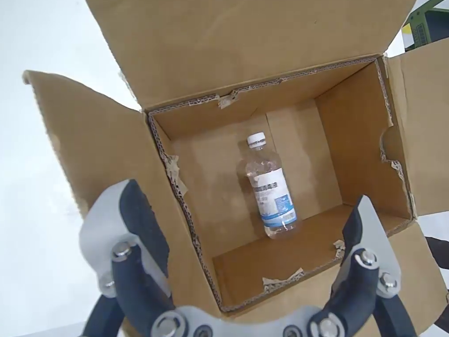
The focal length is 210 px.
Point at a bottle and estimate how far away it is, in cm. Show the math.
Location: (264, 172)
Edge pixels: (252, 134), (285, 234)
Size in pixels = √((285 - 252)² + (234 - 134)²) = 105 px
Actual size ≈ 17.7 cm
Distance from the camera = focal length · actual size / size in pixels = 210 · 17.7 / 105 = 35.4 cm
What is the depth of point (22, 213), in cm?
30.4
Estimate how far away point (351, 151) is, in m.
0.370
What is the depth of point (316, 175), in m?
0.419
